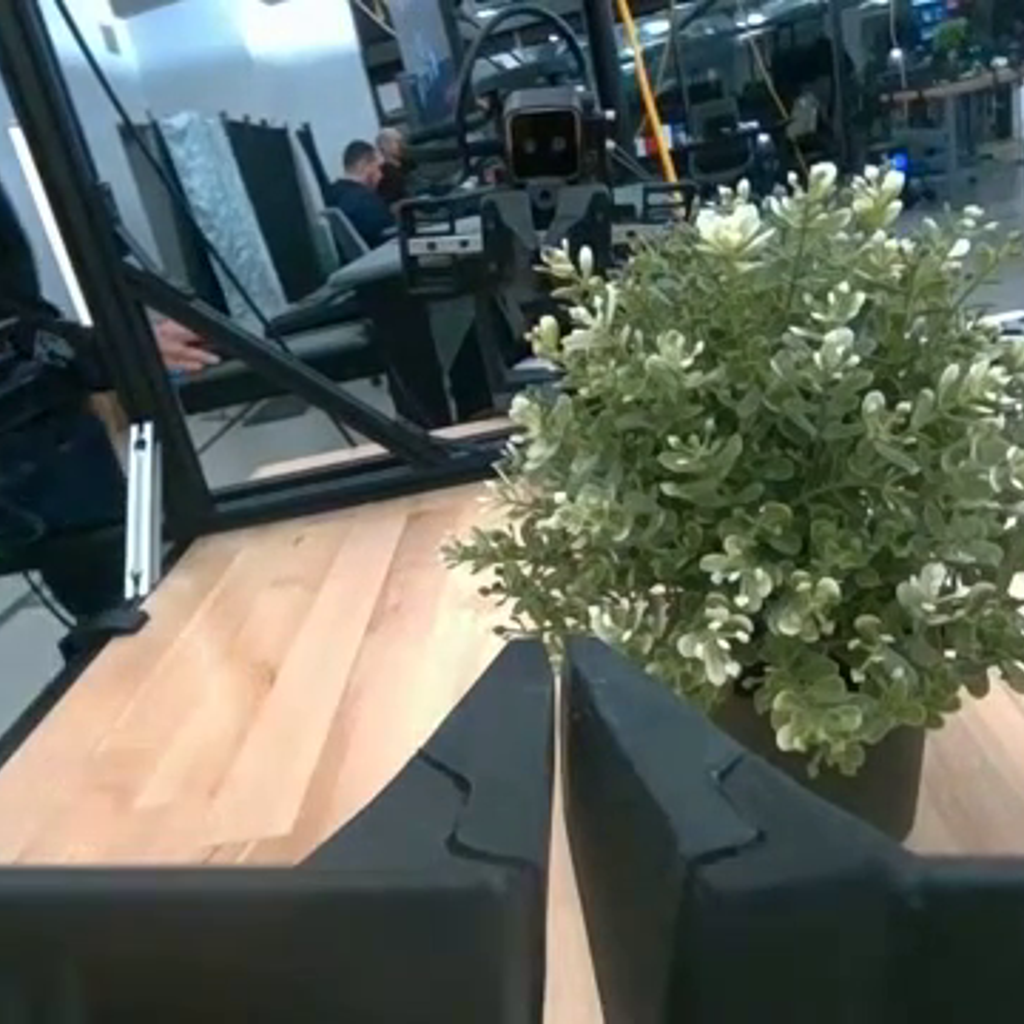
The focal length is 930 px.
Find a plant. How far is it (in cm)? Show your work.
Position in the image: (789, 487)
Opposite edges: (754, 688), (962, 214)
Apparent size = √((962 - 754)² + (688 - 214)²) = 518 px
Real size ≈ 13.4 cm
Depth = focal length × real size / apparent size = 930 × 13.4 / 518 = 24.1 cm
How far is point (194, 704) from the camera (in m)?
0.526
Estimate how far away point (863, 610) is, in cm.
21.9
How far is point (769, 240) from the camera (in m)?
0.227
